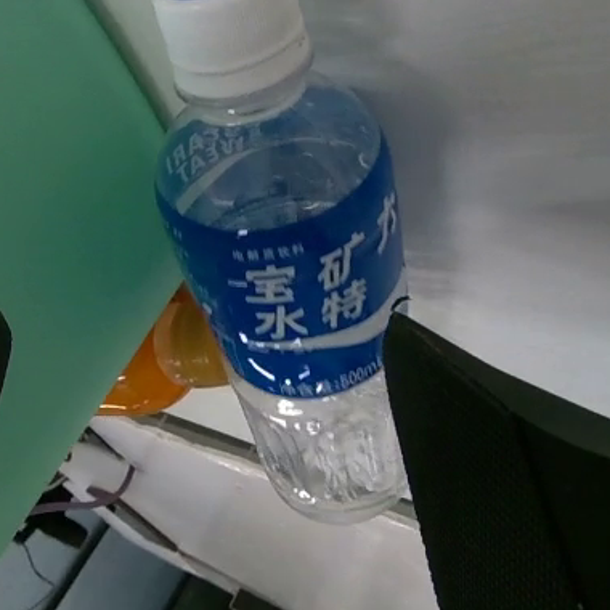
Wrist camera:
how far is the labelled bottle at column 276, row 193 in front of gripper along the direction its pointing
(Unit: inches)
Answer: 0.7in more.
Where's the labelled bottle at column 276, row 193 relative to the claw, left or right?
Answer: The answer is right.
